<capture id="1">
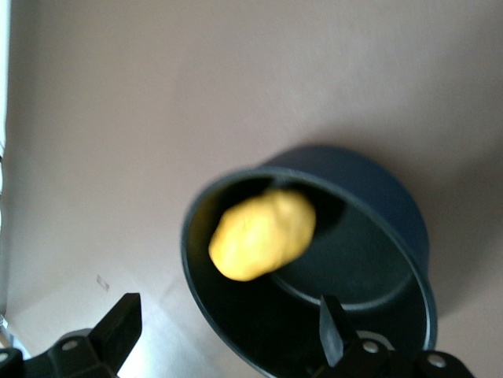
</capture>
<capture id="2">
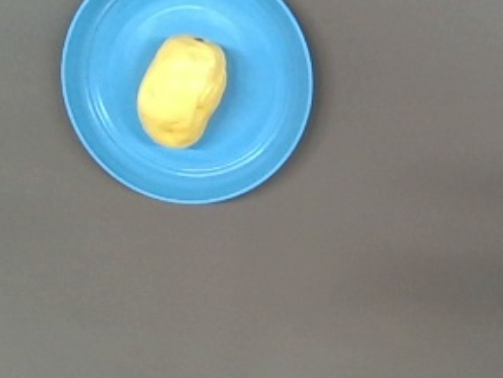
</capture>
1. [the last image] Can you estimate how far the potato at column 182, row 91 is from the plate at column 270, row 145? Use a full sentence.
The distance of the plate at column 270, row 145 from the potato at column 182, row 91 is about 8.9 centimetres.
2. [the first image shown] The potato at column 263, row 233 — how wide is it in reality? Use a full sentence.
A gripper closing on the potato at column 263, row 233 needs an opening of about 5.6 centimetres.
